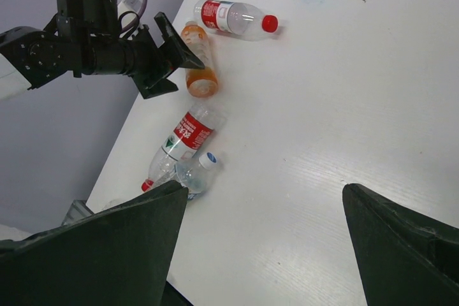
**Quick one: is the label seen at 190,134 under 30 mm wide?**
no

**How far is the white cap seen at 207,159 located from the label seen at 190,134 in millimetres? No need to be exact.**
69 mm

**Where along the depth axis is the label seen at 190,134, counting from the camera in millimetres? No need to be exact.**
536 mm

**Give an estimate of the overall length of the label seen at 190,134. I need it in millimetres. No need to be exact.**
87 mm

